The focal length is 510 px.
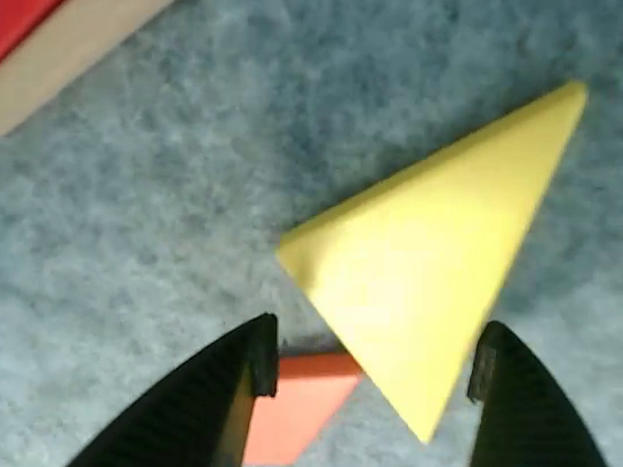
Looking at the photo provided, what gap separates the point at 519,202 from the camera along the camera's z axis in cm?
9.7

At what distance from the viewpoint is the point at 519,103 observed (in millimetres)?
97

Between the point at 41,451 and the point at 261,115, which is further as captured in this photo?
the point at 41,451

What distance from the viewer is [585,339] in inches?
4.73

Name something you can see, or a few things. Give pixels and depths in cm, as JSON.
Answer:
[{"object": "tray", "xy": [71, 39], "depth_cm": 10.2}, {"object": "yellow triangle", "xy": [423, 266], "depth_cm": 10.9}]

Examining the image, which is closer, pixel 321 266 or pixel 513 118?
pixel 513 118

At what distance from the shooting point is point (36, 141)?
126 millimetres

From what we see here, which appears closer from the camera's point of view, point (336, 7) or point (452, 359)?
point (336, 7)

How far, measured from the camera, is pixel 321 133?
0.358 ft

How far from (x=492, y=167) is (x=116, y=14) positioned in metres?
0.076

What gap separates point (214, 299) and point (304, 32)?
0.240ft

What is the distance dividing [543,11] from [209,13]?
6.2 centimetres

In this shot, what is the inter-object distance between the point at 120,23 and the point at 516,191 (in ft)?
0.265

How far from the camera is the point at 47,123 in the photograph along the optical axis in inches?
4.86

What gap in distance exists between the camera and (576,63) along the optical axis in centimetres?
9.2

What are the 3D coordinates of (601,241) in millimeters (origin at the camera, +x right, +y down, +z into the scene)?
(60, 2, 107)

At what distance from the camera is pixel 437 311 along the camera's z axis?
0.114 m

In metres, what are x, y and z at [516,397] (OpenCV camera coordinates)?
(0.037, 0.030, 0.094)
